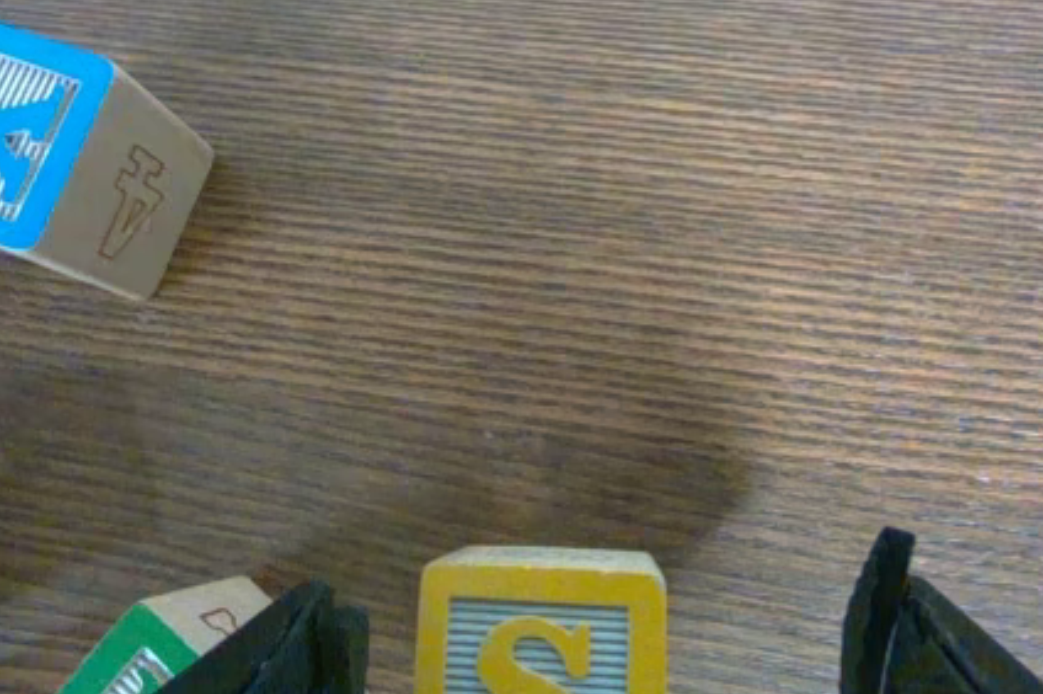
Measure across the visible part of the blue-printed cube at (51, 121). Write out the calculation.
True size ~ 3.1 cm
Endpoints: (4, 247), (79, 49)
Size in the image = sqrt((79 - 4)**2 + (247 - 49)**2) = 212 px
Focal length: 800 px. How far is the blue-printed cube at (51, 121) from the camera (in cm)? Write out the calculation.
Distance = focal length * true size / size in the image = 800 * 3.1 / 212 = 11.7 cm
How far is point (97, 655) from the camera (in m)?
0.100
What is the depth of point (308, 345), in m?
0.140
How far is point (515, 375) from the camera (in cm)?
13.7
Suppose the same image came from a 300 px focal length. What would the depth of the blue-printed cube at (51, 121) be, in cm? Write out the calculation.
Distance = focal length * true size / size in the image = 300 * 3.1 / 212 = 4.4 cm
